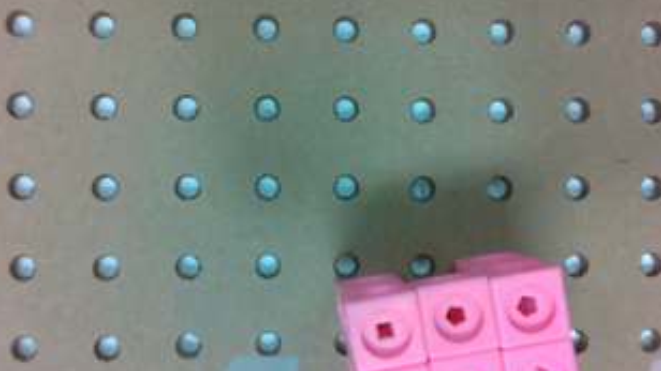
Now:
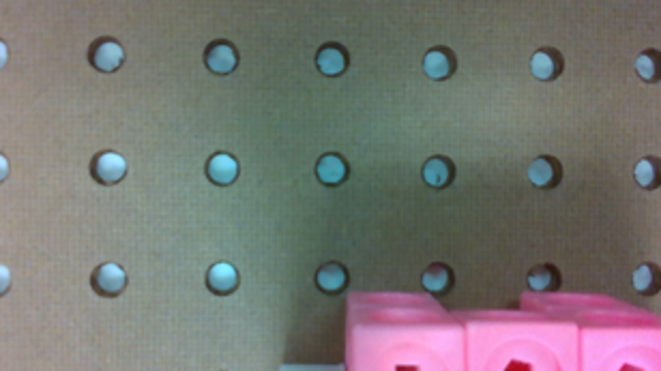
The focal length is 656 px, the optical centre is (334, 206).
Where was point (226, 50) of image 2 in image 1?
[270, 103]
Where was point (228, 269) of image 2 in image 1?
[272, 259]
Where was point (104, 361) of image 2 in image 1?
[184, 325]
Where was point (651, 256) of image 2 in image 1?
[578, 248]
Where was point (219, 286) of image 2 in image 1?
[266, 271]
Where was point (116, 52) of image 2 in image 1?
[193, 105]
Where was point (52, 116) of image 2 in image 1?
[148, 151]
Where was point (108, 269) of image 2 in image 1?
[187, 259]
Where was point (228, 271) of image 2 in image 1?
[272, 260]
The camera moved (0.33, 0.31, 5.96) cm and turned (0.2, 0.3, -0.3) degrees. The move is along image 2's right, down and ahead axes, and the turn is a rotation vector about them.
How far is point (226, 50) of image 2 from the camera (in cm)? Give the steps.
Match in image 1: (270, 103)
Lens distortion: small
Without the rotation = (270, 103) rotated by (-0.2, -0.3, 0.3) degrees = (267, 105)
Shift in y = 105 - 50 = 55 px
Pixels from centre = 105 - 206 = -101 px
Depth = (focal length * move down - pixels from centre * move ahead) / shift = (656 * 0.31 - (-101) * 5.96) / 55 = (203.36 - (-601.96)) / 55 = 805.32 / 55 = 14.6 cm
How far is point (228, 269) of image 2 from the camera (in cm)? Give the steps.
Match in image 1: (272, 259)
Lens distortion: small
Without the rotation = (272, 259) rotated by (-0.2, -0.3, 0.3) degrees = (268, 261)
Shift in x = 268 - 228 = 40 px
Pixels from centre = 268 - 334 = -66 px
Depth = (focal length * move right - pixels from centre * move ahead) / shift = (656 * 0.33 - (-66) * 5.96) / 40 = (216.48 - (-393.36)) / 40 = 609.84 / 40 = 15.2 cm
